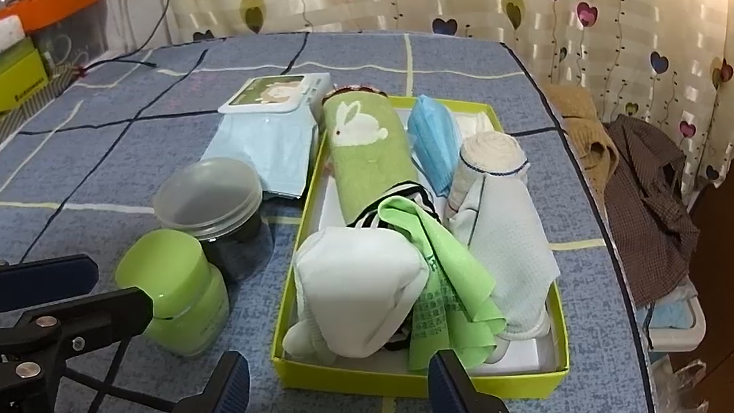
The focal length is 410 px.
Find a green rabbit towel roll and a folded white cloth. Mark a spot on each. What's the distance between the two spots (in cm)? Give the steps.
Green rabbit towel roll: at (364, 144), depth ≈ 24.9 cm
Folded white cloth: at (357, 282), depth ≈ 17.2 cm
Offset in the image plane ≈ 8.2 cm
Depth offset = 24.9 - 17.2 = 7.7 cm
Straight-line distance = √(offset in the image plane² + depth offset²) = √(8.2² + 7.7²) = 11.2 cm
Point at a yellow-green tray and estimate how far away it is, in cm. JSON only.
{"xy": [403, 384], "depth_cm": 17.3}
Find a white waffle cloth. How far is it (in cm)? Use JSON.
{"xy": [512, 236], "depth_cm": 17.6}
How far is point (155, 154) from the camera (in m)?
0.343
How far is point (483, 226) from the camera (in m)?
0.182
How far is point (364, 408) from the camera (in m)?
0.180
